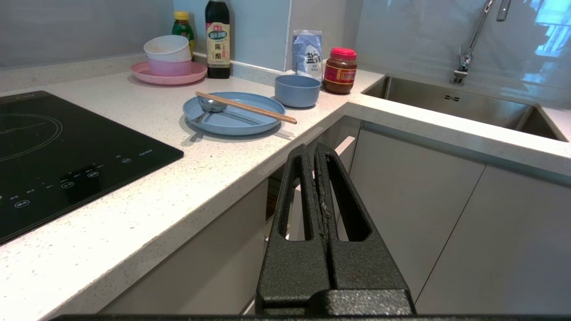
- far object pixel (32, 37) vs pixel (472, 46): Pixel (472, 46).
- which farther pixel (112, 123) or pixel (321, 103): Pixel (321, 103).
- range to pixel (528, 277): 75.4 centimetres.
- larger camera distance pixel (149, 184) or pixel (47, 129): Pixel (47, 129).
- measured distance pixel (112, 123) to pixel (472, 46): 116.4 centimetres.
